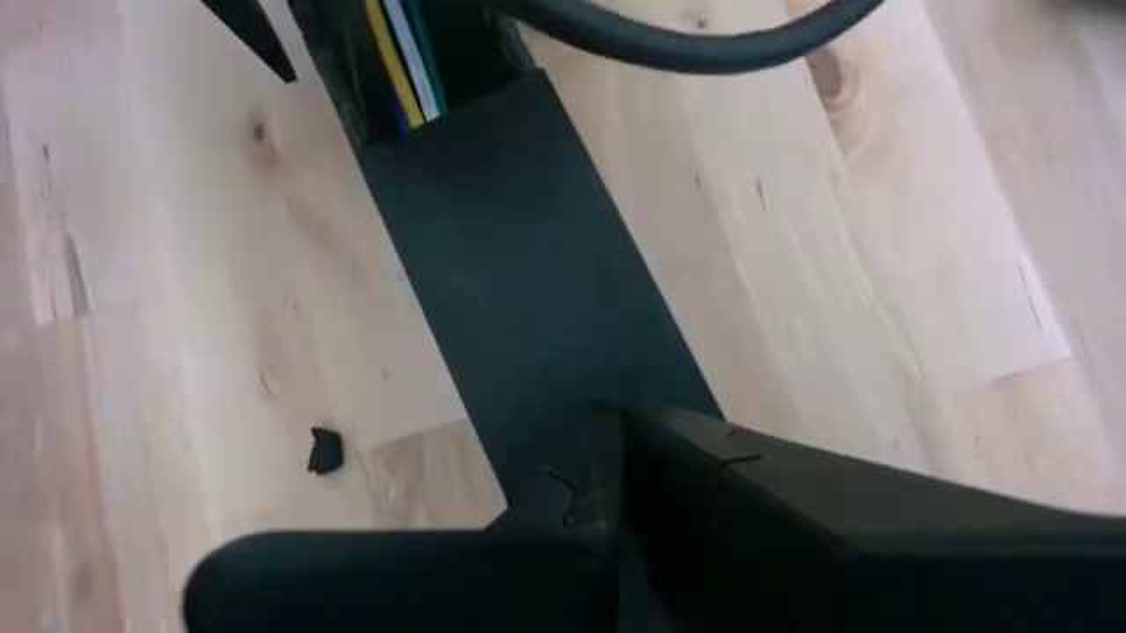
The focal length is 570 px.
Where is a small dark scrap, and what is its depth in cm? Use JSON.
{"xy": [326, 451], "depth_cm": 16.9}
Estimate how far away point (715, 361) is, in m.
0.173
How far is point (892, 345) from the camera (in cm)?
17.2
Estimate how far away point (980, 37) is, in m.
0.186
